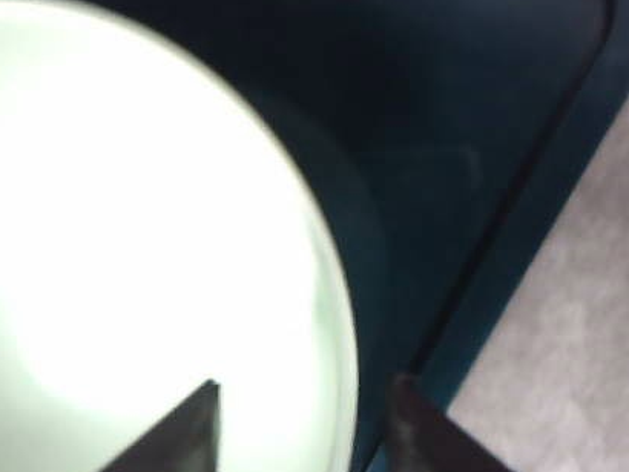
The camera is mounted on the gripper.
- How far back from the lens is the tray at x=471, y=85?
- 0.161 m.
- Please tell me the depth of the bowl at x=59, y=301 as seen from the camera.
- 0.174 m.
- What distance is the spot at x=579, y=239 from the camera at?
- 0.165 m.
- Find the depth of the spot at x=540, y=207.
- 0.161 m.
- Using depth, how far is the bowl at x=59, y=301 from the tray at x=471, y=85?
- 0.114 m.
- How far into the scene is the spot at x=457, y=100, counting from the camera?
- 0.162 m.
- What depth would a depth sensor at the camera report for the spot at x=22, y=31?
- 0.121 m.
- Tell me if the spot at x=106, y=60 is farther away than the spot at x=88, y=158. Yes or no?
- No.
